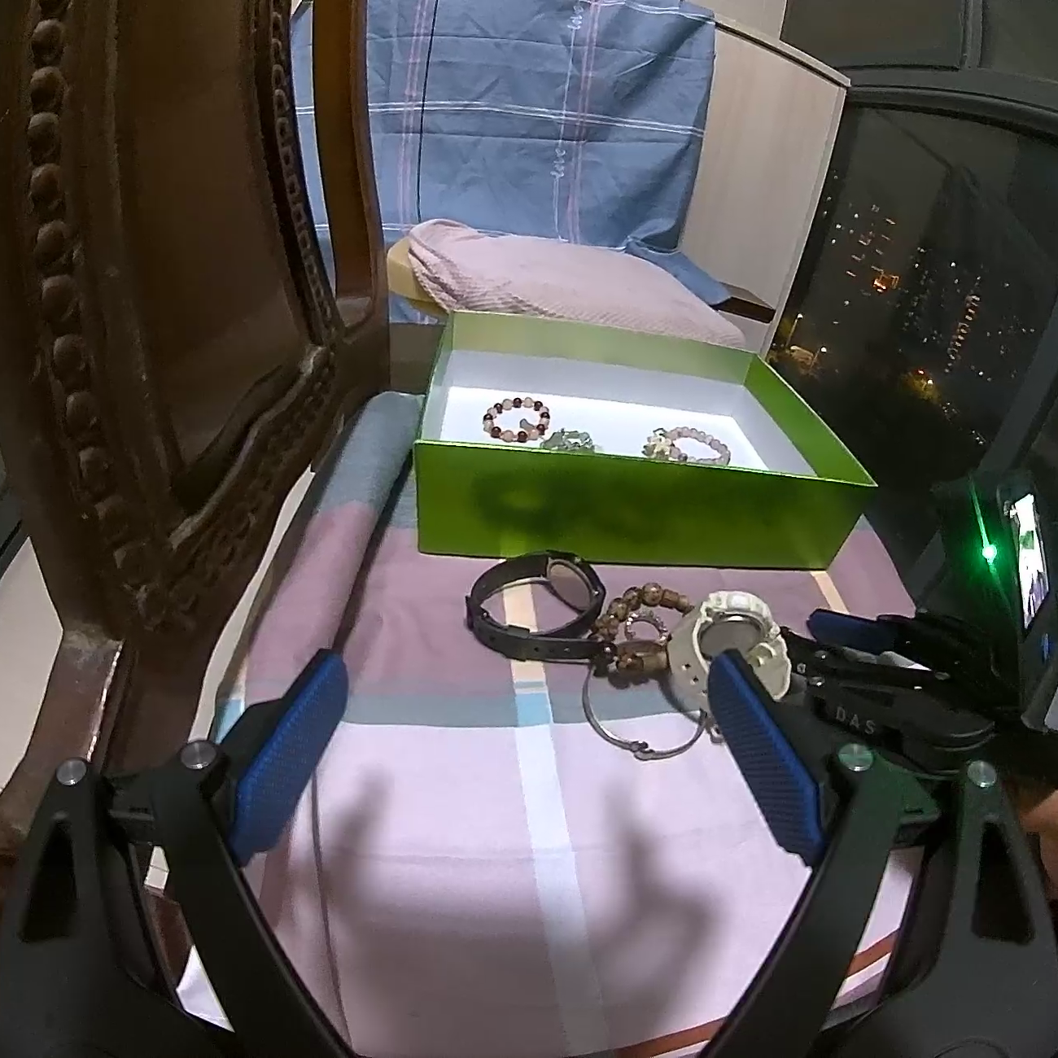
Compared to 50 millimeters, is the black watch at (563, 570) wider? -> Yep.
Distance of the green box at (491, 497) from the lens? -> ~246 millimeters.
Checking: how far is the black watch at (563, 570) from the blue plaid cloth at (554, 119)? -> ~983 millimeters.
